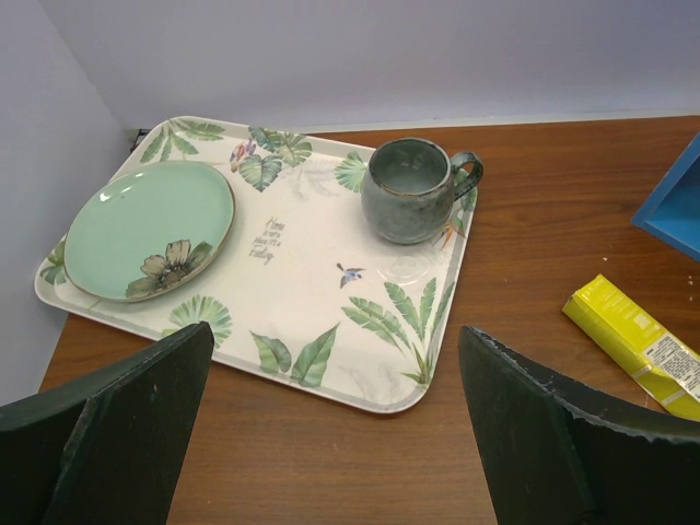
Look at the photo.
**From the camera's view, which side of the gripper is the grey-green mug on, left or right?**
Right.

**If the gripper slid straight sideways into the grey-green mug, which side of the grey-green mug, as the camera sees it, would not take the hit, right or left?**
Right.

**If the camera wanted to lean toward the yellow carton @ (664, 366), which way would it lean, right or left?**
Right.

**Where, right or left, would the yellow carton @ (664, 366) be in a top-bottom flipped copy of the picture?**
Right.

